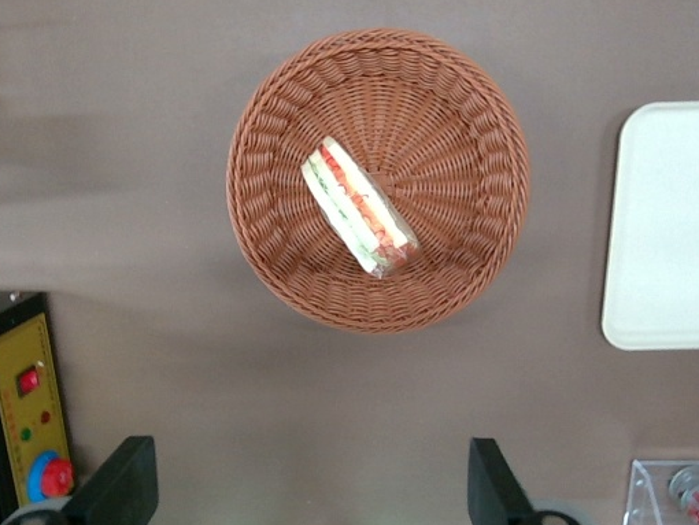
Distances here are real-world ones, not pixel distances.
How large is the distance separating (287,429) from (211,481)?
0.13m

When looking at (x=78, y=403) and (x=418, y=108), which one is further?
(x=78, y=403)

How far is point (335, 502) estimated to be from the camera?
2.203 feet

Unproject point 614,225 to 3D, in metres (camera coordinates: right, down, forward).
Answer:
(0.284, -0.040, 0.565)

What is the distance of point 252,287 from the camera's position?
605mm

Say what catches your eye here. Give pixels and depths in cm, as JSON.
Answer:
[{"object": "yellow button panel", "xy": [23, 394], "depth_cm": 56.7}, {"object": "reddish-brown wicker basket", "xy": [273, 145], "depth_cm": 55.1}, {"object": "sandwich", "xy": [359, 209], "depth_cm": 48.5}]

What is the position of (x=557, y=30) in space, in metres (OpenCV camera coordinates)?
(0.205, -0.228, 0.525)

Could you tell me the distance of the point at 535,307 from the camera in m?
0.60

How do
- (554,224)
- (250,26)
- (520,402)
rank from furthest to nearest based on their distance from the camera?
1. (520,402)
2. (554,224)
3. (250,26)

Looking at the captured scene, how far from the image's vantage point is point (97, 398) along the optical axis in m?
0.65

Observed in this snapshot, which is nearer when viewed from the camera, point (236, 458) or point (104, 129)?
point (104, 129)

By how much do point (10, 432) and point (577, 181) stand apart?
0.65 meters

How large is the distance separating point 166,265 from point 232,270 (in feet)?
0.25

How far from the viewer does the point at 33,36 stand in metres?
0.55

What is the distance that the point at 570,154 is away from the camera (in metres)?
0.55

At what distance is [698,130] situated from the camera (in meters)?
0.54

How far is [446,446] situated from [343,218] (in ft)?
1.08

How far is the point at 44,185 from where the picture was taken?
0.59 metres
